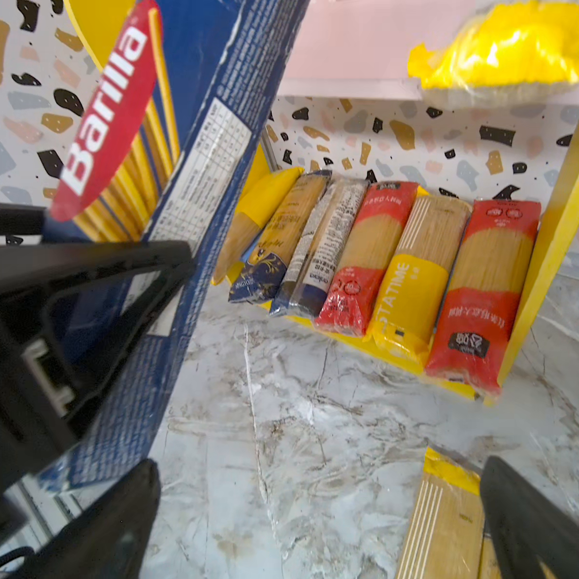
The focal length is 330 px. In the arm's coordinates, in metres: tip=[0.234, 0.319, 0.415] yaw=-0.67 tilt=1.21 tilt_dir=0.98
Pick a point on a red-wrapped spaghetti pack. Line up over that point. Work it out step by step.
Red-wrapped spaghetti pack: pixel (491, 263)
Spot straight below the gripper: (395, 570)
Gap right in the image: about 0.170 m
Gap up in the image: about 0.261 m
Image right, in the arm's axes = (cos(yaw), sin(yaw)) = (cos(-0.67), sin(-0.67)) = (0.784, -0.621)
Image up, in the arm's axes = (-sin(yaw), cos(yaw)) = (0.621, 0.784)
Move = gap right * image right + gap up * image up = 0.170 * (0.784, -0.621) + 0.261 * (0.621, 0.784) = (0.295, 0.099) m
Target = tip + move = (0.234, 0.319) + (0.295, 0.099) = (0.529, 0.418) m
Length of the move = sqrt(0.295^2 + 0.099^2) = 0.311 m
Lined up before moving (within 0.02 m)? 0.311 >= 0.02, so no
